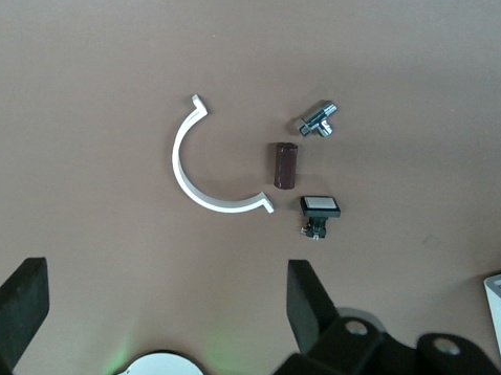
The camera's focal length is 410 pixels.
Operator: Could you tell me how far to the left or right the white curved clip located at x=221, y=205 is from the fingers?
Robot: About 51 mm right, I think.
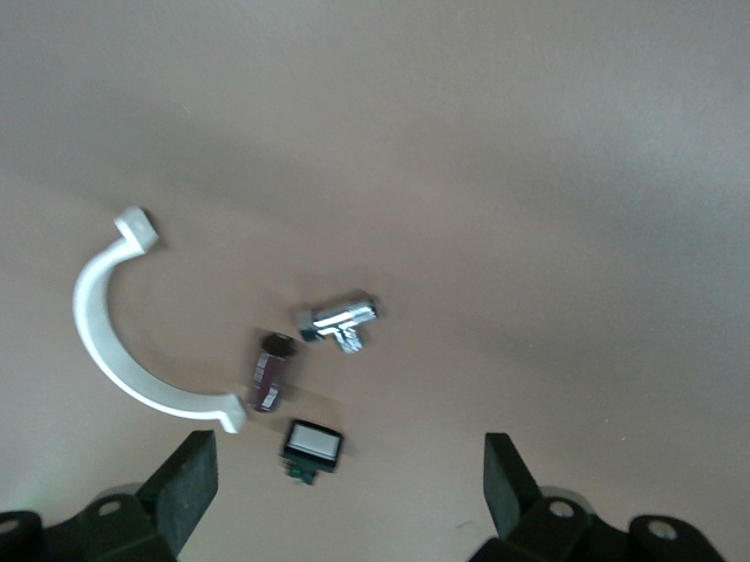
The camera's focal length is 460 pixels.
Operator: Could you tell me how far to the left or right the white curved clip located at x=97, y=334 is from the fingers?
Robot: About 219 mm left, I think.
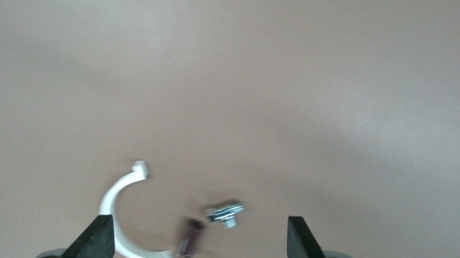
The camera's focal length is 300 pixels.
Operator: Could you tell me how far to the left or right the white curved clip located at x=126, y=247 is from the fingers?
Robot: About 154 mm left, I think.
